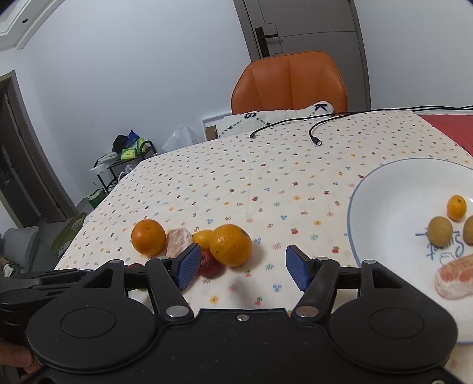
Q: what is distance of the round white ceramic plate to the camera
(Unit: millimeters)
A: Estimated at 183 mm.
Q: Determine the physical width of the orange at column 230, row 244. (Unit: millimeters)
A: My estimate is 39 mm.
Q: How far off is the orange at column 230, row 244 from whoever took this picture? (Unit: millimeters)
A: It's about 181 mm away.
